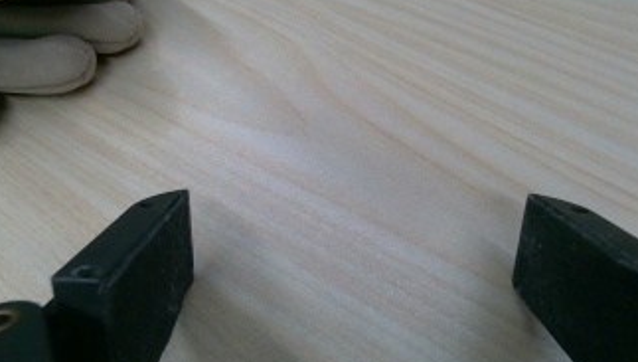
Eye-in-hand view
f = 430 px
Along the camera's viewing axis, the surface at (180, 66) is 136 millimeters out.
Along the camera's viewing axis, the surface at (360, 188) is 116 millimeters out.
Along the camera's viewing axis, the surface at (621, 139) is 125 millimeters out.
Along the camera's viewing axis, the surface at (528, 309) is 101 millimeters out.
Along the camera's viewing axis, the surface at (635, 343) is 61 millimeters out.
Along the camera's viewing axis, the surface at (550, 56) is 141 millimeters out.
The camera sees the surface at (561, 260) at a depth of 76 millimeters.
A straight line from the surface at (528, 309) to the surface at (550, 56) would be 85 millimeters long.
